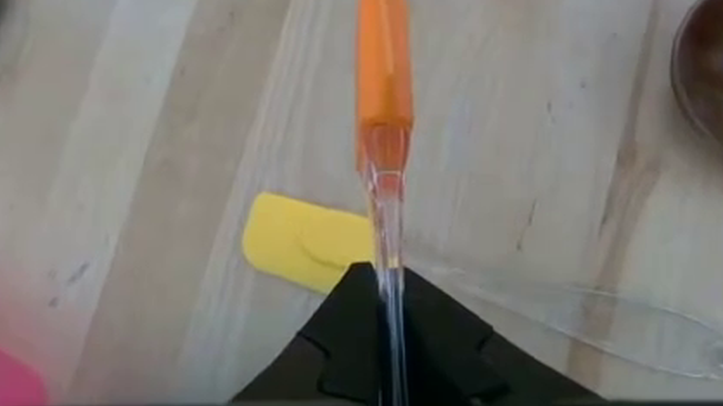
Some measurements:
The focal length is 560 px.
Q1. What's the distance to the orange spatula located at <384, 50> from the camera position (mm)?
A1. Around 98 mm.

Q2. What's the distance to the yellow spatula located at <300, 241> from the camera position (mm)?
A2. Around 215 mm.

Q3. What's the distance to the surface at <179, 116> from the camera position (mm)?
A3. Around 245 mm.

Q4. What's the distance to the surface at <128, 163> from the camera position (mm)?
A4. Around 247 mm.

Q5. What's the distance to the surface at <139, 45> from the camera position (mm)?
A5. Around 259 mm.

Q6. What's the distance to the surface at <476, 147> from the camera position (mm)?
A6. Around 211 mm.

